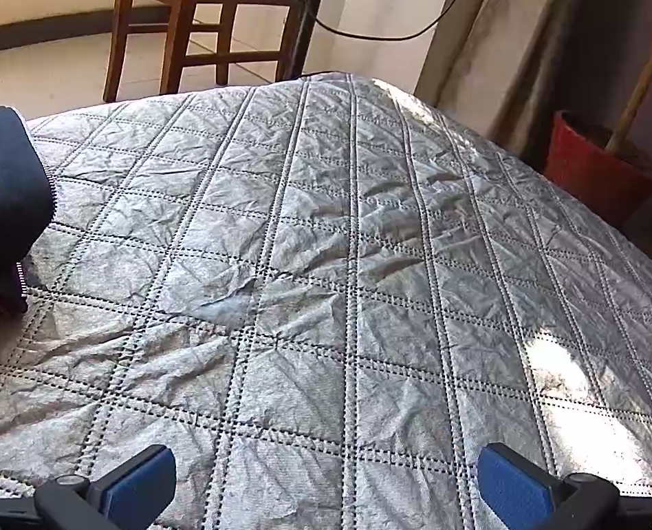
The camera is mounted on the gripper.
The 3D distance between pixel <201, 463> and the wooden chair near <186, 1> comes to 1063 mm.
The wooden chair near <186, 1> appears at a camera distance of 979 mm.
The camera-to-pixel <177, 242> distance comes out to 280 mm.
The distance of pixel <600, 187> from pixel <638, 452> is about 723 mm.
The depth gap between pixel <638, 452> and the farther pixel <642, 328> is 96 mm.
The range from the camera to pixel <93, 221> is 278 mm.
